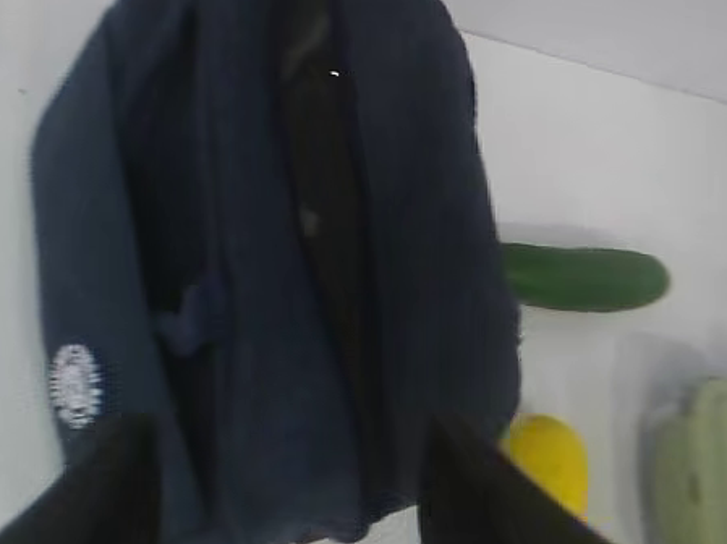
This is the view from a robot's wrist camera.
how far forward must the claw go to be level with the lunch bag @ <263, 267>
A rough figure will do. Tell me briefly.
Looks like 13 cm.
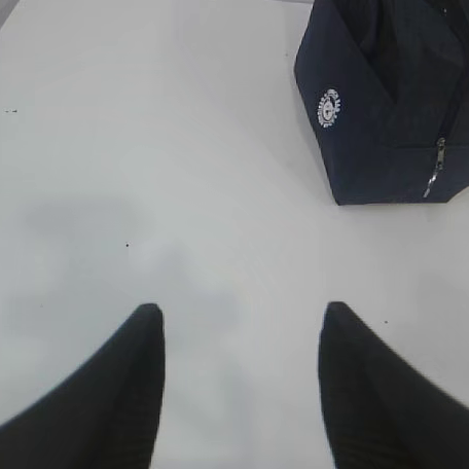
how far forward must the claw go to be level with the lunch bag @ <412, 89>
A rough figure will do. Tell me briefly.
Looks like 24 cm.
